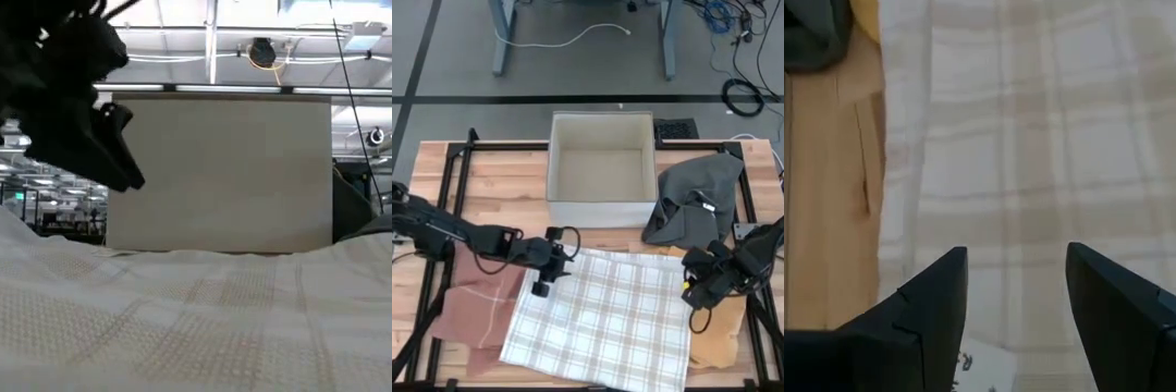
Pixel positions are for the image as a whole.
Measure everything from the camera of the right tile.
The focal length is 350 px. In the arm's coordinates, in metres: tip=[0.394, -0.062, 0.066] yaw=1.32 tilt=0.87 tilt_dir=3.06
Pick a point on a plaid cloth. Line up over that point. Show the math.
Plaid cloth: pixel (1095, 142)
Spot straight below the gripper: (1039, 306)
Error right in the picture: about 0.038 m
Error up in the picture: about 0.086 m
Picture right, in the arm's axes = (cos(yaw), sin(yaw)) = (cos(1.32), sin(1.32)) = (0.248, 0.969)
Picture up, in the arm's axes = (-sin(yaw), cos(yaw)) = (-0.969, 0.248)
Move = error right * picture right + error up * picture up = 0.038 * (0.248, 0.969) + 0.086 * (-0.969, 0.248) = (-0.074, 0.058) m
New position = tip + move = (0.394, -0.062) + (-0.074, 0.058) = (0.320, -0.004) m
Distance to move = sqrt((-0.074)^2 + 0.058^2) = 0.094 m
Already lined up (within 0.02 m)? 0.094 >= 0.02, so no
